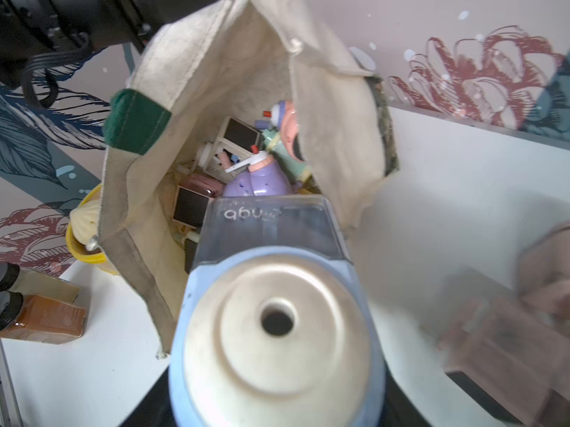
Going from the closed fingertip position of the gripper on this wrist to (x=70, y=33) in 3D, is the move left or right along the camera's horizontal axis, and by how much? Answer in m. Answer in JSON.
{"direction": "left", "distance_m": 0.135}

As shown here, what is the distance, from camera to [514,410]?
0.629 feet

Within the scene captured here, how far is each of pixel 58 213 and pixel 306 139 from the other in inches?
20.29

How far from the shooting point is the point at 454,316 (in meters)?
0.27

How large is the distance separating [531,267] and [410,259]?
0.11 m

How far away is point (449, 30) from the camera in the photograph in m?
0.37

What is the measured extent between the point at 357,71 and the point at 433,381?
29.4 centimetres

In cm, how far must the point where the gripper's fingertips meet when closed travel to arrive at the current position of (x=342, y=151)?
15.9

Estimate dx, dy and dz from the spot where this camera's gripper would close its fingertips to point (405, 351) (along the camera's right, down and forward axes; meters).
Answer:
(0.134, 0.090, 0.171)

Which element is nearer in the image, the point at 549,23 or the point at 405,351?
the point at 405,351

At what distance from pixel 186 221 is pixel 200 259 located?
26.9cm

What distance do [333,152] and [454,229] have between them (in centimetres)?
23.3

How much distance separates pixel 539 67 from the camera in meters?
0.34

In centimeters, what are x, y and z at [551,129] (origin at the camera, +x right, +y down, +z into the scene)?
(40.2, -11.8, 37.7)

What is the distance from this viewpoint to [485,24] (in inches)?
13.53

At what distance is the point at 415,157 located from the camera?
39.0cm

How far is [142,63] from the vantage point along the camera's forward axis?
151 millimetres

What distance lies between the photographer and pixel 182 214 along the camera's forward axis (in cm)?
31.9

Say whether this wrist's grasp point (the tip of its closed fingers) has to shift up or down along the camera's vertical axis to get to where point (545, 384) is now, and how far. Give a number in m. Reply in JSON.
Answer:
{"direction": "down", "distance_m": 0.073}

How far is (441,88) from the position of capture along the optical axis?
429mm

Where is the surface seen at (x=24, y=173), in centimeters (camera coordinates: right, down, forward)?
(-42.6, -6.1, 37.3)

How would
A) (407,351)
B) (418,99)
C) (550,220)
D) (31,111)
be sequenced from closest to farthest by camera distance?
(407,351) < (550,220) < (31,111) < (418,99)

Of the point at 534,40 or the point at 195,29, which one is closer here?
the point at 195,29

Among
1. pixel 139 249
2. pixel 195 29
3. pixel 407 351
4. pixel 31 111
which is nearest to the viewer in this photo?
pixel 195 29

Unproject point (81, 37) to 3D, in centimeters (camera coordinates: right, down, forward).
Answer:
(-13.5, -10.8, 15.1)

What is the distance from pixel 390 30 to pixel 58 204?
2.162ft

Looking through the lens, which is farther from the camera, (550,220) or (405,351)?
(550,220)
